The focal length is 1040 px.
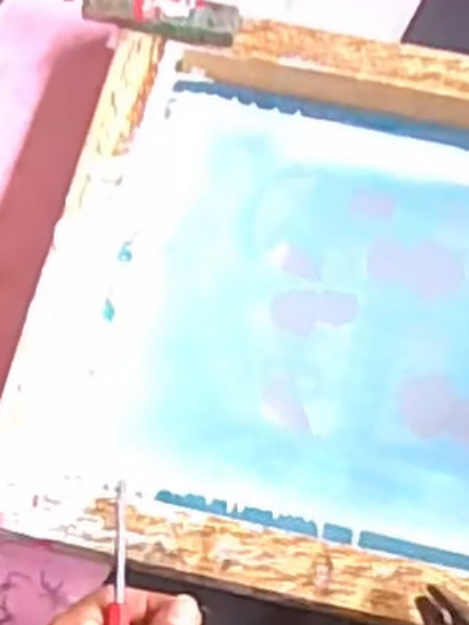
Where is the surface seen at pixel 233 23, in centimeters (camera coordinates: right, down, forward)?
(-0.1, -19.3, 69.3)

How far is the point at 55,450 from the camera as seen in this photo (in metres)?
0.602

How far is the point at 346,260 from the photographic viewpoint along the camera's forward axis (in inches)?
26.75

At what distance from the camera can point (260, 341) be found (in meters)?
0.657

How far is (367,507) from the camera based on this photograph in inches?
24.48

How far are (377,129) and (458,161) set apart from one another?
5.9cm

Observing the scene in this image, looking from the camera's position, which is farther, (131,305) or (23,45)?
(23,45)

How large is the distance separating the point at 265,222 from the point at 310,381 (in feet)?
0.368

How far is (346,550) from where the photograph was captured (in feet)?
1.887

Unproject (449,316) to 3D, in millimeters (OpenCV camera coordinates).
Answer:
(136, 2, 667)

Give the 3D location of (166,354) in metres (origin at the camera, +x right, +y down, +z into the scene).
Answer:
(-0.042, 0.026, 0.647)

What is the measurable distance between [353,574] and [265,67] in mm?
335

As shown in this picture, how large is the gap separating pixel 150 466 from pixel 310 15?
1.141 feet

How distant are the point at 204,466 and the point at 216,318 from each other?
96 mm

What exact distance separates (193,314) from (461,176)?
0.676 feet

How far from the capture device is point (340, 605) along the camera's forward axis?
565 millimetres

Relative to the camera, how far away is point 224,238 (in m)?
0.679

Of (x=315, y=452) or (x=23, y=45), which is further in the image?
(x=23, y=45)

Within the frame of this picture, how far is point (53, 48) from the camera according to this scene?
0.728 meters

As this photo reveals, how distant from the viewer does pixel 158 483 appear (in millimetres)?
616
